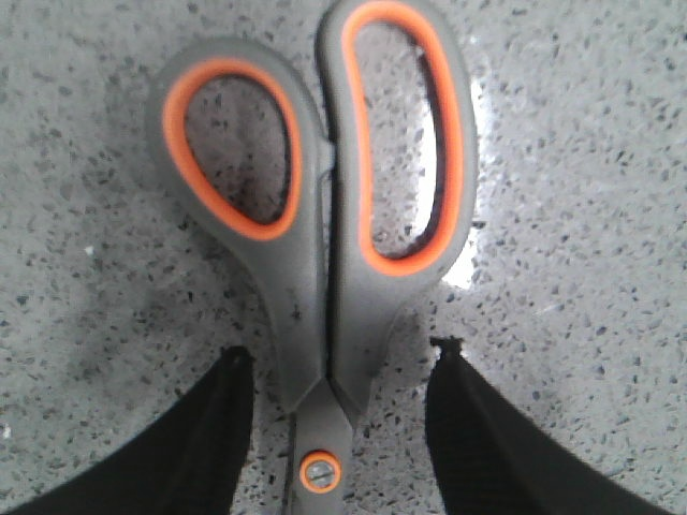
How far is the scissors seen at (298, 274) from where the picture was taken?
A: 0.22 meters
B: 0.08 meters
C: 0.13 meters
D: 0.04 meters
C
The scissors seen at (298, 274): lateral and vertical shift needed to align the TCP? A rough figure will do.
0.01 meters left / 0.02 meters up
